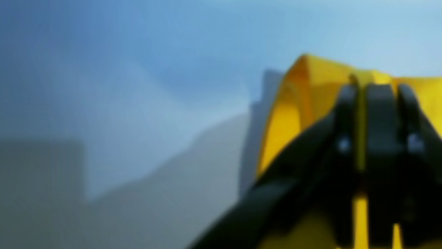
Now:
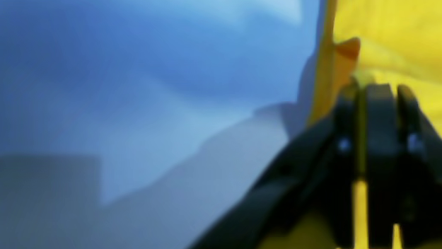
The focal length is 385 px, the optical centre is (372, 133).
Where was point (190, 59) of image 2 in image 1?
out of view
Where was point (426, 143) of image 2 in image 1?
on the gripper
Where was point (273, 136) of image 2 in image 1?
out of view
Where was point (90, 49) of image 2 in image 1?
out of view
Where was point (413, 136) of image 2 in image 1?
on the gripper
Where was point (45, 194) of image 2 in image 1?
out of view
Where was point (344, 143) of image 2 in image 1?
on the gripper
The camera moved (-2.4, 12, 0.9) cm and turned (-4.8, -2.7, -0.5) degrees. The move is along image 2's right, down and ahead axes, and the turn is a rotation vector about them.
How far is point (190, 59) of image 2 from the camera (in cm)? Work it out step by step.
Same point in image 1: out of view, so can't triangulate
Depth ≈ 15.6 cm
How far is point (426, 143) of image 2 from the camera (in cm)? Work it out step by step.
Same point in image 1: it moves with the camera, so can't triangulate
Depth ≈ 9.3 cm
